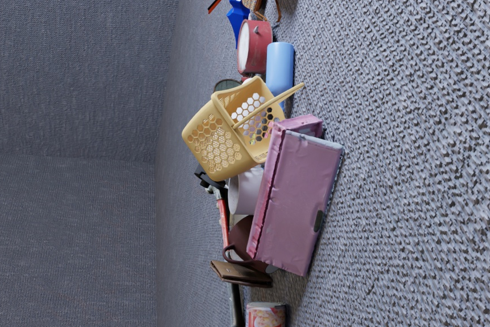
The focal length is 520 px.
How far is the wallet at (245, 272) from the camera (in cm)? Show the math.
Edge pixels: (210, 266), (272, 280)
True size across the line of sight ~ 12.2 cm
Apparent size = sqrt((272 - 210)**2 + (280 - 266)**2) = 64 px
Distance = focal length * true size / apparent size = 520 * 12.2 / 64 = 99.1 cm
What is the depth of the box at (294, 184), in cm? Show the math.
Edge pixels: (314, 116), (273, 265)
True size across the line of sight ~ 23.1 cm
Apparent size = sqrt((314 - 273)**2 + (265 - 116)**2) = 155 px
Distance = focal length * true size / apparent size = 520 * 23.1 / 155 = 77.5 cm
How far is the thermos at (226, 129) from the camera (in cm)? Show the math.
Edge pixels: (184, 142), (281, 99)
True size across the line of sight ~ 20.1 cm
Apparent size = sqrt((281 - 184)**2 + (142 - 99)**2) = 106 px
Distance = focal length * true size / apparent size = 520 * 20.1 / 106 = 98.6 cm
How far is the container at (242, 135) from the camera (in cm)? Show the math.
Edge pixels: (259, 76), (208, 176)
True size across the line of sight ~ 17.9 cm
Apparent size = sqrt((259 - 208)**2 + (176 - 76)**2) = 112 px
Distance = focal length * true size / apparent size = 520 * 17.9 / 112 = 83.1 cm
